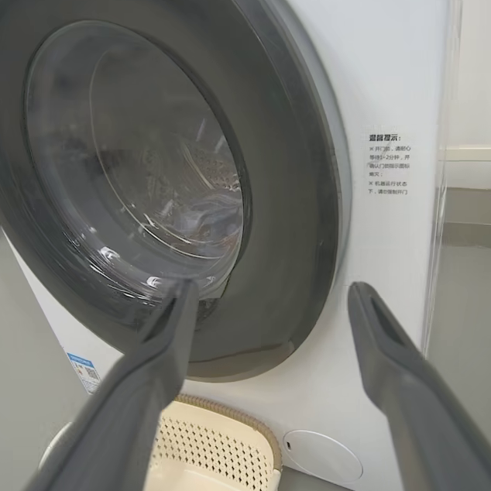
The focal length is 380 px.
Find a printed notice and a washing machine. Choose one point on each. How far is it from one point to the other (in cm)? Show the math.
Printed notice: pixel (389, 153), depth: about 27.5 cm
Washing machine: pixel (204, 46), depth: about 25.1 cm
Offset in the image plane: about 14.7 cm
Depth offset = 27.5 - 25.1 = 2.4 cm
Total distance = sqrt(offset in the image plane^2 + depth offset^2) = sqrt(14.7^2 + 2.4^2) = 14.9 cm
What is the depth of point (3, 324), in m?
0.992
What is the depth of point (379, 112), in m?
0.264
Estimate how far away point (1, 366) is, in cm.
84.1
